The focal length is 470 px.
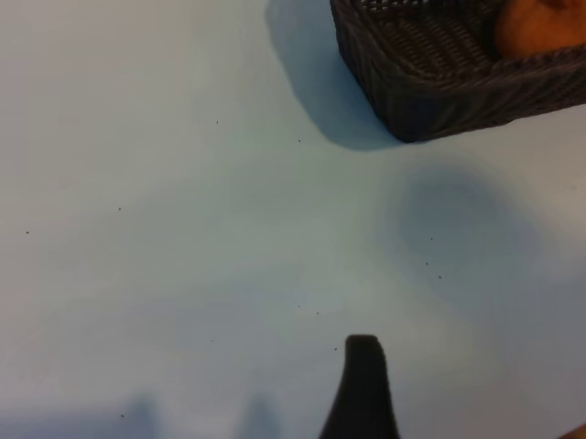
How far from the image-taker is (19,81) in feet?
0.85

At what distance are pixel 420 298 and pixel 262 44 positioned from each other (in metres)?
0.17

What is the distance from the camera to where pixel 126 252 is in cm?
20.6

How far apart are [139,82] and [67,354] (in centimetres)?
14.7

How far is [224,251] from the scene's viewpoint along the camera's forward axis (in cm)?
20.7

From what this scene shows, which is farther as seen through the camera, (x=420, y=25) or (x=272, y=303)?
(x=420, y=25)

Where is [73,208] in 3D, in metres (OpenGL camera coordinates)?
(-0.102, -0.001, -0.216)

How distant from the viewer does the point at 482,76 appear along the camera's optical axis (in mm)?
213

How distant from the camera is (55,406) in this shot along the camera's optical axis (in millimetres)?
173

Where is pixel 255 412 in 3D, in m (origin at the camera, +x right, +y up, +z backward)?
(-0.016, -0.075, -0.174)

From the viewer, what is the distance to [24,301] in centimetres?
19.3

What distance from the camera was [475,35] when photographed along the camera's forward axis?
30.0 centimetres

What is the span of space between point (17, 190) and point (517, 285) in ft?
0.75

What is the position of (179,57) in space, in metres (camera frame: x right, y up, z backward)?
(-0.069, 0.086, -0.272)

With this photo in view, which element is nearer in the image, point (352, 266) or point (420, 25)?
point (352, 266)

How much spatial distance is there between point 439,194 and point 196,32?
17.2 centimetres

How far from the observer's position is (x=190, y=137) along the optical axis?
0.788ft

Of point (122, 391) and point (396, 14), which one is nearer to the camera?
point (122, 391)

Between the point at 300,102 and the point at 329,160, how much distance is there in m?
0.04

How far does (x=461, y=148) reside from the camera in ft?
0.80

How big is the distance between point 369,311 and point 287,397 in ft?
0.15
